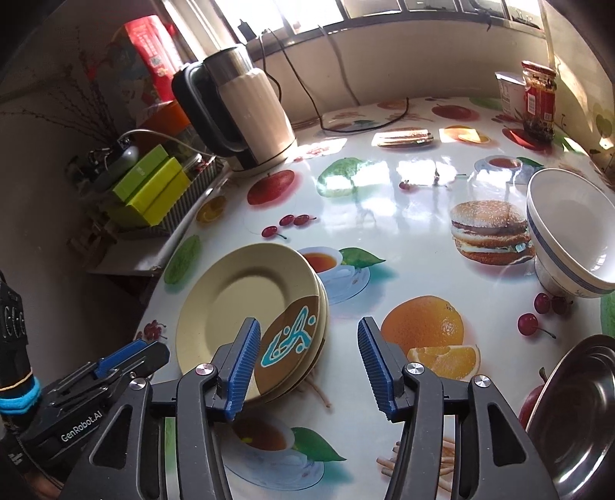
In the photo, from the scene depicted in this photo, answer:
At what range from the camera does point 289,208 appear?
0.297 m

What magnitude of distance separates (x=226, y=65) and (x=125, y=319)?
1.045m

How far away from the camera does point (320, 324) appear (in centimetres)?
15.9

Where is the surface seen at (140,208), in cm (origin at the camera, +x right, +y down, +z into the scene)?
(-33.1, -10.5, 37.5)

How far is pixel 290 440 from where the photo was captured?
13.8cm

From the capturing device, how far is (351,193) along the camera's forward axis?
271 millimetres

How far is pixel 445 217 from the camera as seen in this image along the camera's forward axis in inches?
7.90

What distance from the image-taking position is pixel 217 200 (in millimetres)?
396

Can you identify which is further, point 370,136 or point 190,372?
point 370,136

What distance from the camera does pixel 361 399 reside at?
0.141m

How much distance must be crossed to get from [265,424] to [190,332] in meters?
0.110

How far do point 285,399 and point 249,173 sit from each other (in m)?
0.369

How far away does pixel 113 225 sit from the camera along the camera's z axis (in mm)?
536

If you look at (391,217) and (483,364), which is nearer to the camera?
(483,364)

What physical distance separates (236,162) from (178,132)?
227 millimetres

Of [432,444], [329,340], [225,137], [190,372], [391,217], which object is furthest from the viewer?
[225,137]

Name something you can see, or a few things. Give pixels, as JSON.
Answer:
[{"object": "cup", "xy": [509, 92]}, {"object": "sauce jar", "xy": [538, 100]}, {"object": "steel bowl", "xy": [577, 415]}]

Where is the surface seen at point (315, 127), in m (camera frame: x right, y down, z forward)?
(0.018, -0.289, 0.450)
